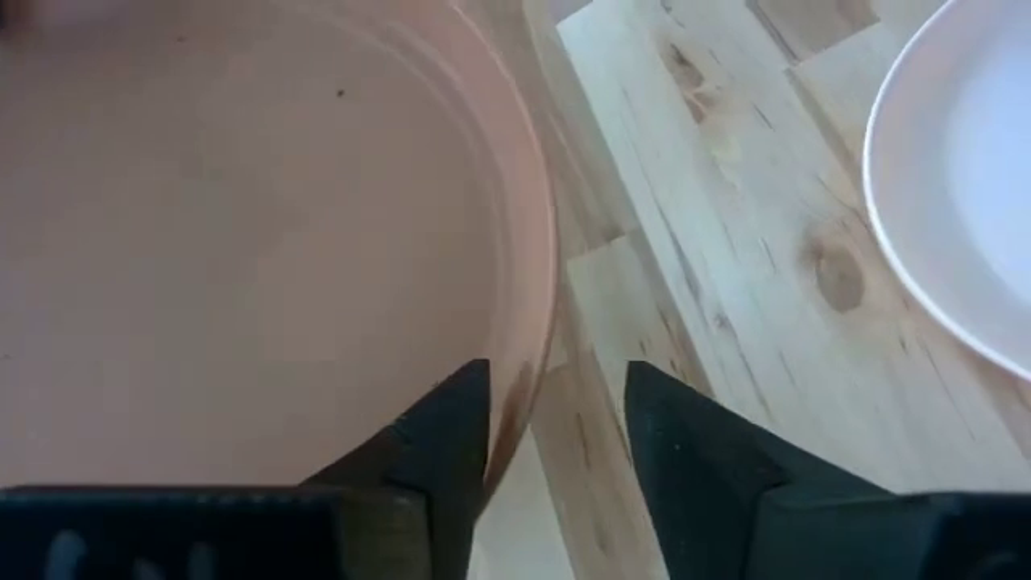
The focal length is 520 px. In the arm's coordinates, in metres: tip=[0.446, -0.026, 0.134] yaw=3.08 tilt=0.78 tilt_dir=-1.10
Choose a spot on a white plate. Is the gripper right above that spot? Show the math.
White plate: pixel (946, 160)
Where the gripper would land: (566, 385)
Offset right in the image ≈ 0.113 m
Offset up in the image ≈ 0.100 m
Image right, in the arm's axes = (cos(yaw), sin(yaw)) = (cos(3.08), sin(3.08)) = (-0.998, 0.062)
Image up, in the arm's axes = (-sin(yaw), cos(yaw)) = (-0.062, -0.998)
Move = offset right · image right + offset up · image up = 0.113 · (-0.998, 0.062) + 0.100 · (-0.062, -0.998) = (-0.119, -0.093) m
Target = tip + move = (0.446, -0.026) + (-0.119, -0.093) = (0.327, -0.119) m
Length of the move = √((-0.119)² + (-0.093)²) = 0.151 m
Lined up (within 0.02 m)? 0.151 ≥ 0.02, so no
